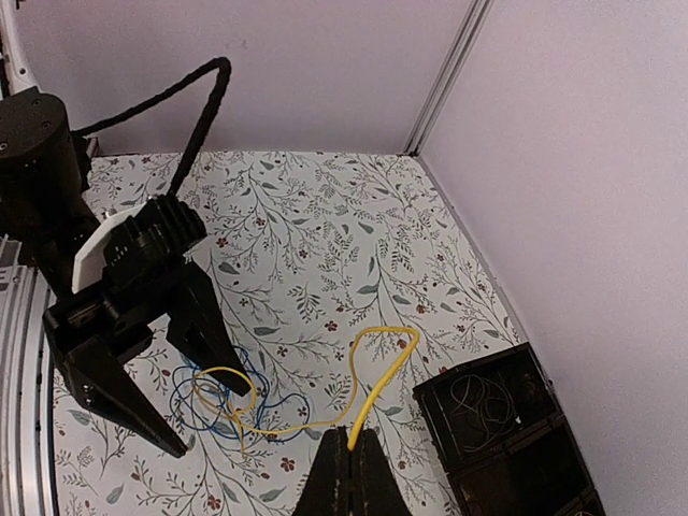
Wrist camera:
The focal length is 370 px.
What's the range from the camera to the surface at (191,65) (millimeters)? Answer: 567 mm
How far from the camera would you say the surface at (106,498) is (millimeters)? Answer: 277 mm
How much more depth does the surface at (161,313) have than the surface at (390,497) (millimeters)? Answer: 156 mm
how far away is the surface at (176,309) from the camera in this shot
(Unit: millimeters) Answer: 220 mm
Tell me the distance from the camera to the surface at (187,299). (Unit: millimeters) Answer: 211 mm
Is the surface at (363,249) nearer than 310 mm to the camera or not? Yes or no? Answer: no
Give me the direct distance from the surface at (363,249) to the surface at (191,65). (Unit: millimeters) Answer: 461 mm
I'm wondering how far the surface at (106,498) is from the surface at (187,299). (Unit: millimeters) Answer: 292 mm
